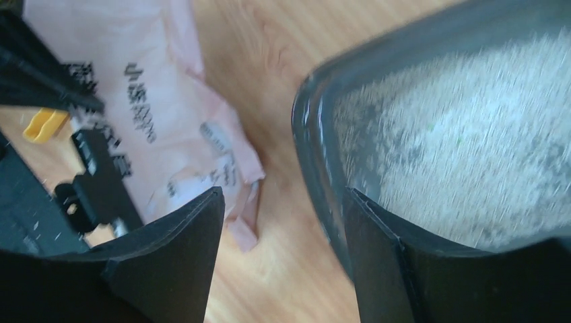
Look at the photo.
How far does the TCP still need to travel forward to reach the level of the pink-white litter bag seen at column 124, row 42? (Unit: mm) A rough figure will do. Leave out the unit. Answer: 135
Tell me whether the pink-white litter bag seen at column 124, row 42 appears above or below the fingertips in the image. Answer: above
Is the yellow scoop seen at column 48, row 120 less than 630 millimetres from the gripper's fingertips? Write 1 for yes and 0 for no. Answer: 1
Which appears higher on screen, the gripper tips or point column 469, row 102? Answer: point column 469, row 102
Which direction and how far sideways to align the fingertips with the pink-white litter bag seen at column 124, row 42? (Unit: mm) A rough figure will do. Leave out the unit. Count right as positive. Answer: -120
